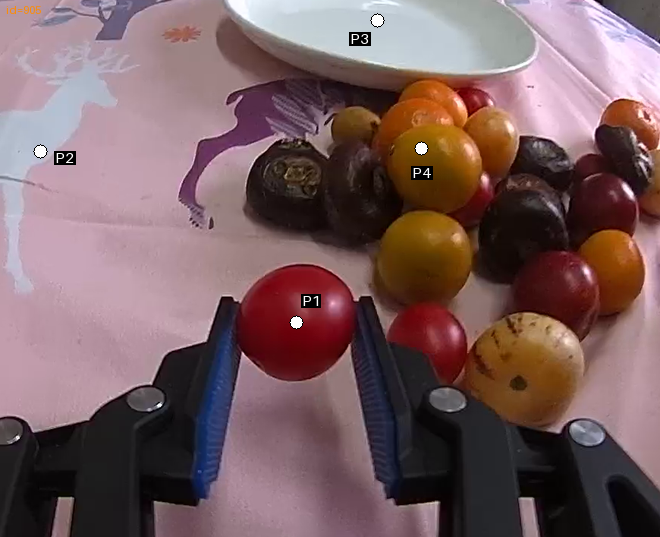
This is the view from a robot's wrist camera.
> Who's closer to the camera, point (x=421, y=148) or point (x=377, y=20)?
point (x=421, y=148)
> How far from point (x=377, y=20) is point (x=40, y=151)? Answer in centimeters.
29.7
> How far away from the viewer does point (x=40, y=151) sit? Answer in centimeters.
21.7
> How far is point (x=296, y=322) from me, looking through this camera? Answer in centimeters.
10.6
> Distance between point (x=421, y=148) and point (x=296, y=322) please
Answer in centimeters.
10.0
